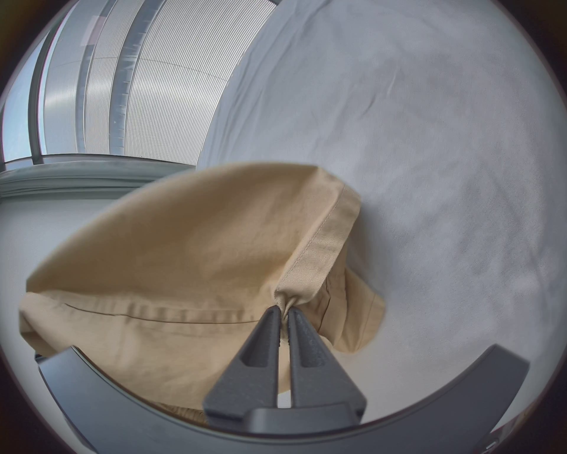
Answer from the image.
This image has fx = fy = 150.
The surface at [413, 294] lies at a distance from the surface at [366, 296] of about 0.04 m.
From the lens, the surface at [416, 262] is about 0.10 m away.
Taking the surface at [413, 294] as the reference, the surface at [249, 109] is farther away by 0.24 m.
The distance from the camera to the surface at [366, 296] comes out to 0.13 m.
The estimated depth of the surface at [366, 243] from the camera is 0.14 m.
